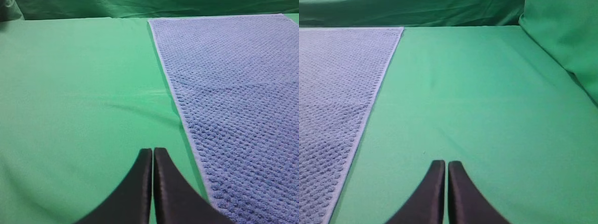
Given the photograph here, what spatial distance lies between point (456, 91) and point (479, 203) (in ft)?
1.102

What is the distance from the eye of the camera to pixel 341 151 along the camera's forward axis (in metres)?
0.306

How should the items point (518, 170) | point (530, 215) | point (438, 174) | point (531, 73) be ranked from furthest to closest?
1. point (531, 73)
2. point (518, 170)
3. point (530, 215)
4. point (438, 174)

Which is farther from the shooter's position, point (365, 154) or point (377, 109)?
point (377, 109)

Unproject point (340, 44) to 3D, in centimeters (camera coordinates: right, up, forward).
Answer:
(-24.6, 15.5, 56.6)

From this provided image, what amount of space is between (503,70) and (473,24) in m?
0.279

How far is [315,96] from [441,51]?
0.862ft

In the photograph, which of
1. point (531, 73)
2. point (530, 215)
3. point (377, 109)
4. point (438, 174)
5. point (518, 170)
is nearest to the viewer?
point (438, 174)

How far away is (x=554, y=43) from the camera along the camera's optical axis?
1.636 feet

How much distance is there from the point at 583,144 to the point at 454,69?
0.252 m

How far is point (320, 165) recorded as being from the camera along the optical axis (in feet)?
0.947

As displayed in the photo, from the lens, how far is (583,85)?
410mm

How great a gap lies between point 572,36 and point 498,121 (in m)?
0.231

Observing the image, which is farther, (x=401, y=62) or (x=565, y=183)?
(x=401, y=62)

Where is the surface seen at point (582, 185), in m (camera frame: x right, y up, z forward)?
(0.140, -0.077, 0.268)

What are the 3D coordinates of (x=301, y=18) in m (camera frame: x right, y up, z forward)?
(-0.409, 0.261, 0.688)

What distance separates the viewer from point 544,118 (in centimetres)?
35.5

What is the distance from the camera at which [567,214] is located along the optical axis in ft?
0.794

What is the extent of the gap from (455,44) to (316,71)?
292mm

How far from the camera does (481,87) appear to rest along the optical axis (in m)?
0.419

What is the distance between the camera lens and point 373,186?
26.7 cm

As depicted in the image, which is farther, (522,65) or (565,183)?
(522,65)

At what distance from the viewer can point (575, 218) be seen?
0.783 ft
